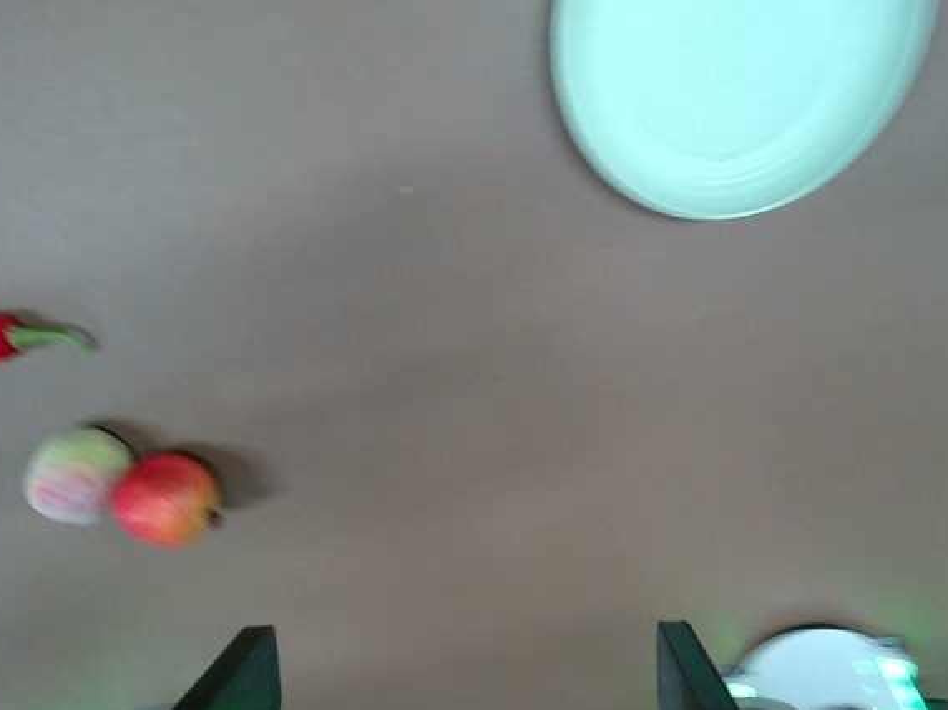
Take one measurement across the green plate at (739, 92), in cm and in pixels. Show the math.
True span ≈ 22.2 cm
Edges: (560, 110), (895, 110)
Span in the image = 895 - 560 = 335 px
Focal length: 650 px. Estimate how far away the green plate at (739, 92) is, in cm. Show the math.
Depth = focal length · true span / span in the image = 650 · 22.2 / 335 = 43.1 cm
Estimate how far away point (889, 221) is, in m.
0.466
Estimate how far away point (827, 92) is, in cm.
42.3
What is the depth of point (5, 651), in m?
0.686
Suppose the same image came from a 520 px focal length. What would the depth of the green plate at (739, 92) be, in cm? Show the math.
Depth = focal length · true span / span in the image = 520 · 22.2 / 335 = 34.5 cm
